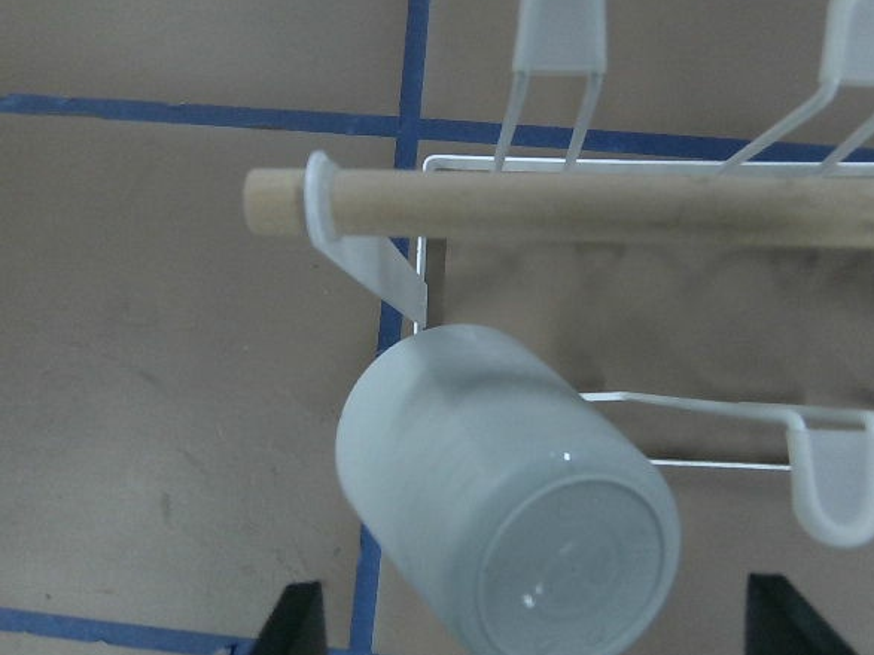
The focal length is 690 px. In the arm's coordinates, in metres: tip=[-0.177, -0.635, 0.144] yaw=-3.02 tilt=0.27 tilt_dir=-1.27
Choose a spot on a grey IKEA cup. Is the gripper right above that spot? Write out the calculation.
Grey IKEA cup: at (506, 509)
Going straight down, the gripper lands at: (530, 590)
Error right in the picture ≈ -0.005 m
Error up in the picture ≈ 0.020 m
Picture right, in the arm's axes = (cos(yaw), sin(yaw)) = (cos(-3.02), sin(-3.02)) = (-0.993, -0.121)
Picture up, in the arm's axes = (-sin(yaw), cos(yaw)) = (0.121, -0.993)
Move = error right · picture right + error up · picture up = -0.005 · (-0.993, -0.121) + 0.020 · (0.121, -0.993) = (0.007, -0.019) m
Goal = tip + move = (-0.177, -0.635) + (0.007, -0.019) = (-0.170, -0.654) m
Length of the move = √(0.007² + (-0.019)²) = 0.02025 m
Lined up (within 0.02 m)? 0.02025 ≥ 0.02, so no
